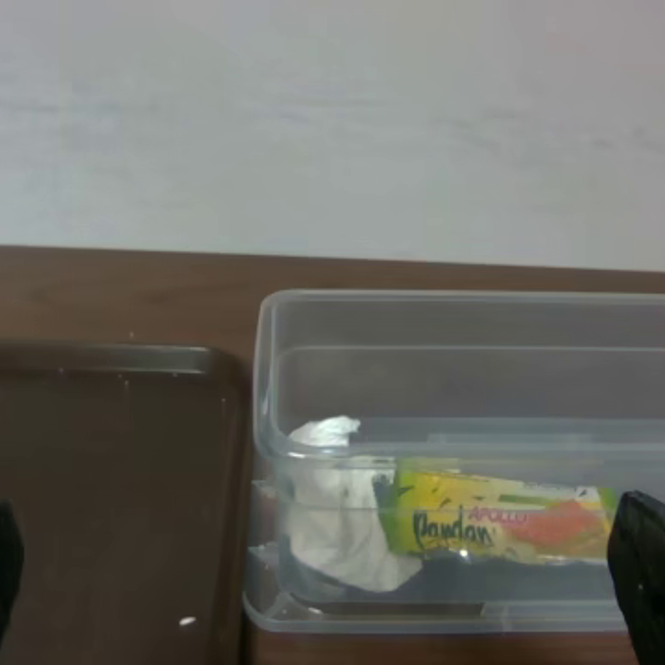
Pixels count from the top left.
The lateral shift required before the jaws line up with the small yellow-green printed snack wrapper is 0.082 m right.
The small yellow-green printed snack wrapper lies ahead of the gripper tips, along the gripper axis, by 0.162 m.
